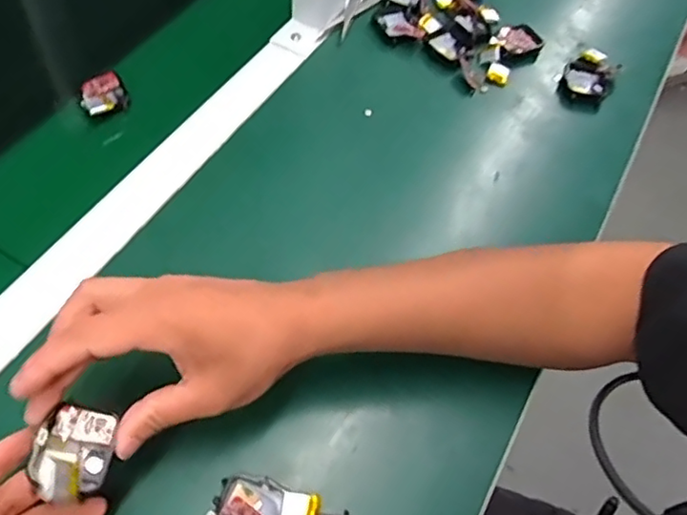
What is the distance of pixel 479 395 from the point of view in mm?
398

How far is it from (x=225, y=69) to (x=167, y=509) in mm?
491

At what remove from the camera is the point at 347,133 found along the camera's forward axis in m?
0.533

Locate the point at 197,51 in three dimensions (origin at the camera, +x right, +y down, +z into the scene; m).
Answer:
(-0.162, -0.231, 0.669)

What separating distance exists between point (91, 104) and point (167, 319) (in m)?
0.277

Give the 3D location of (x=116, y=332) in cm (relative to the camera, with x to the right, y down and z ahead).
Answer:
(-10.8, 3.6, 28.9)

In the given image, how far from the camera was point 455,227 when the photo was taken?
1.680 ft

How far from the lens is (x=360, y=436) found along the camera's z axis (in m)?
0.384

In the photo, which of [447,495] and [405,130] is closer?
[447,495]

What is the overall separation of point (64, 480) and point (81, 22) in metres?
0.680

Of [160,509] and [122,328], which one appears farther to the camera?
[160,509]

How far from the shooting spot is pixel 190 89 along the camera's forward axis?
0.677 m

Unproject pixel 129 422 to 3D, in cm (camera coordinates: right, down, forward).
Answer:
(-11.2, 8.6, 31.7)

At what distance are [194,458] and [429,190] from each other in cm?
28.4

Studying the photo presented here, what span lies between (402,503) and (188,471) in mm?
130

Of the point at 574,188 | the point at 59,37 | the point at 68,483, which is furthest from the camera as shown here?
the point at 59,37

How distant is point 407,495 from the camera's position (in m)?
0.377

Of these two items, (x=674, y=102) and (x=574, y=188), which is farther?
(x=674, y=102)

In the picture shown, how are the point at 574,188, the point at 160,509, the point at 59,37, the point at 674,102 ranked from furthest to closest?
1. the point at 674,102
2. the point at 59,37
3. the point at 574,188
4. the point at 160,509

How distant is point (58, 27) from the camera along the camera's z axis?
31.12 inches

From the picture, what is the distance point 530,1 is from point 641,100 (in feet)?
0.518

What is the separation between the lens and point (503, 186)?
0.507 metres

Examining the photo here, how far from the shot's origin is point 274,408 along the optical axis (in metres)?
0.383
